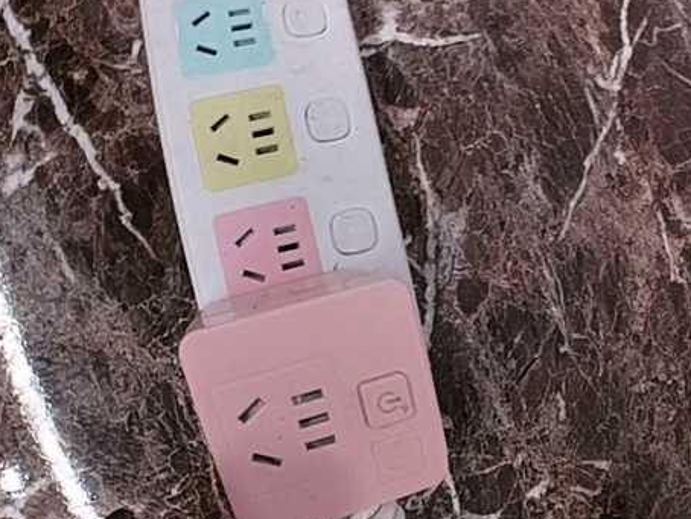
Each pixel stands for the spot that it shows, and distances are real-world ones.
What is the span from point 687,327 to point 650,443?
7.3cm

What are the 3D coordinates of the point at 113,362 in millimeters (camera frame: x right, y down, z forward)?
(-95, 41, 196)

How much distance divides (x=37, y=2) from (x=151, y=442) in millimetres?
198

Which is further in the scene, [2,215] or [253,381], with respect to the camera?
[2,215]

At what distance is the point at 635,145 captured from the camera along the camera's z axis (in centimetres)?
25.3

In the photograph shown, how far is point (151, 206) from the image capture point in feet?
0.654

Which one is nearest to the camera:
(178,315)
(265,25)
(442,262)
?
(265,25)

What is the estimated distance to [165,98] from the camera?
0.172 meters

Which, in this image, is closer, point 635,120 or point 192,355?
point 192,355

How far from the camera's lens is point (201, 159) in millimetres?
175

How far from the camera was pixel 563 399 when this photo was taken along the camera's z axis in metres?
0.244

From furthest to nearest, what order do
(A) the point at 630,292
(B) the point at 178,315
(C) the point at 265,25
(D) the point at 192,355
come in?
(A) the point at 630,292 > (B) the point at 178,315 > (C) the point at 265,25 > (D) the point at 192,355

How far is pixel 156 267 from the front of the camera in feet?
0.657

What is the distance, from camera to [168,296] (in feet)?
0.661

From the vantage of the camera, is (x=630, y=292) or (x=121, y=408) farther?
(x=630, y=292)

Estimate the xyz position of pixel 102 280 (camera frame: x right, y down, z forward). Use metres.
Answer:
(-0.098, 0.008, 0.195)

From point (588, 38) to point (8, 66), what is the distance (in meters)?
0.285

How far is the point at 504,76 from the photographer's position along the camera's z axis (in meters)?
0.234

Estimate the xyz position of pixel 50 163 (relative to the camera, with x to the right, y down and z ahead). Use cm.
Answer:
(-12.1, -4.0, 18.9)

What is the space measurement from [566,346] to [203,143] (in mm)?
194

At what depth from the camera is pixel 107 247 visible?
195 mm

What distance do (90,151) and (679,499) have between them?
39.1 cm

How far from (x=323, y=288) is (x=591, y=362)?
0.582ft
